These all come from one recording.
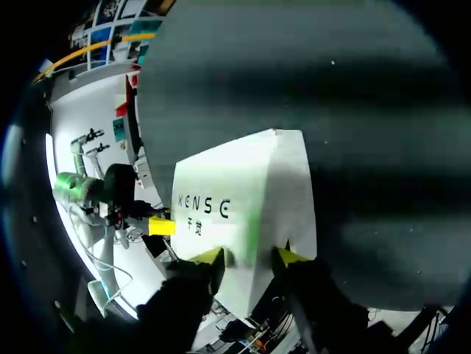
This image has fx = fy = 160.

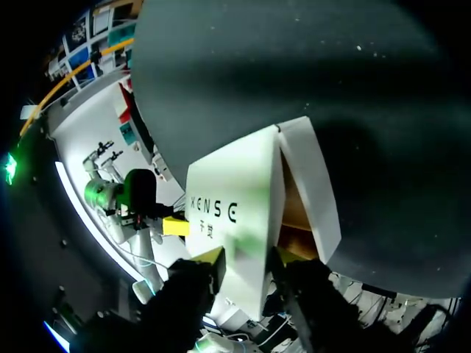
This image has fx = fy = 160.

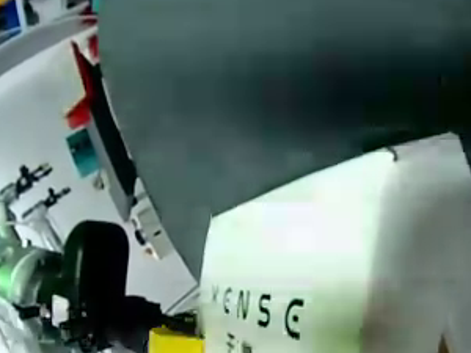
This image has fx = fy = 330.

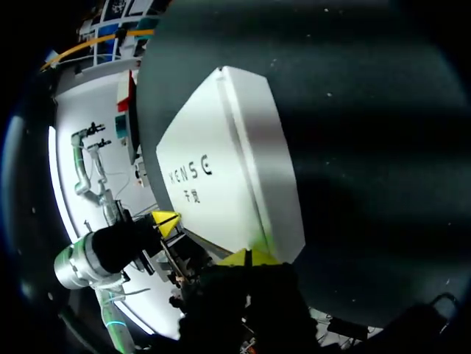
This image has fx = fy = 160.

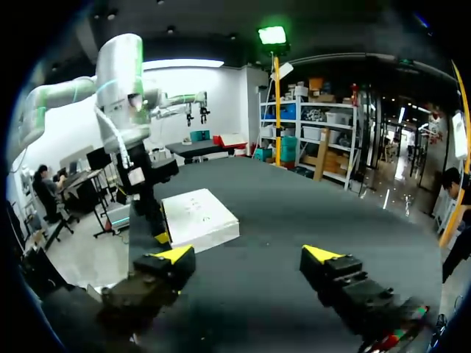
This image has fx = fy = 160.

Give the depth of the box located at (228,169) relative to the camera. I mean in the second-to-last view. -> Depth: 91 mm.
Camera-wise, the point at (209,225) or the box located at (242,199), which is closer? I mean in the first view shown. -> The box located at (242,199), I think.
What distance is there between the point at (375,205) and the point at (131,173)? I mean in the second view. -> I'd say 336 mm.
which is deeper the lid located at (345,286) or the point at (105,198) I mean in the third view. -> It would be the point at (105,198).
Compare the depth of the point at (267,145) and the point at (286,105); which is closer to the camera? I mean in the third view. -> Looks like the point at (286,105).
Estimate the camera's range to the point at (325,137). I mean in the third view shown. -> Approximately 177 mm.
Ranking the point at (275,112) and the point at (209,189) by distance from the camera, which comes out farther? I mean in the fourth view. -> the point at (209,189)
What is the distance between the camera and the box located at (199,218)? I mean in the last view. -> Its depth is about 319 mm.
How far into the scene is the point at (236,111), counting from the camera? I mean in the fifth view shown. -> 3548 mm from the camera.
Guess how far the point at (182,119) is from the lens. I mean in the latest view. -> The camera is 2832 mm from the point at (182,119).
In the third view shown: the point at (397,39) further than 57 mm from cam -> Yes
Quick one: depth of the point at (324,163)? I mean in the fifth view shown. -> It's 2370 mm away.
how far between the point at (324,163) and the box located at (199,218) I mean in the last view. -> Roughly 2548 mm.
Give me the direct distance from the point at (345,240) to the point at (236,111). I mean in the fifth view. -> That's roughly 3889 mm.
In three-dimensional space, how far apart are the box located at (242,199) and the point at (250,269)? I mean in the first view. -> approx 51 mm
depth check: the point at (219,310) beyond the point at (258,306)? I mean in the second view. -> Yes
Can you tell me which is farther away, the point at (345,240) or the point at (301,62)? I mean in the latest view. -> The more distant is the point at (301,62).
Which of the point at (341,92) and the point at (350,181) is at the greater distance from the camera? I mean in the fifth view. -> That would be the point at (350,181).
